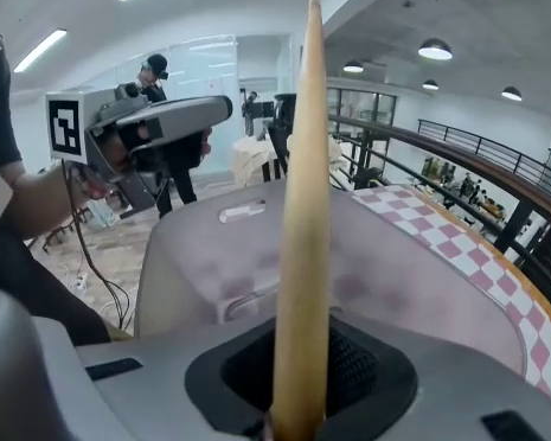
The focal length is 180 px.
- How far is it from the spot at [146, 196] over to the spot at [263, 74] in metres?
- 4.66 metres.
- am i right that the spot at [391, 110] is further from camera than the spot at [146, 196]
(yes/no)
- Yes.
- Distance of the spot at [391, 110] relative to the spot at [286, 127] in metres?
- 6.43 metres.
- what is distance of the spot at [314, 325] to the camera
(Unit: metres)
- 0.07 metres.
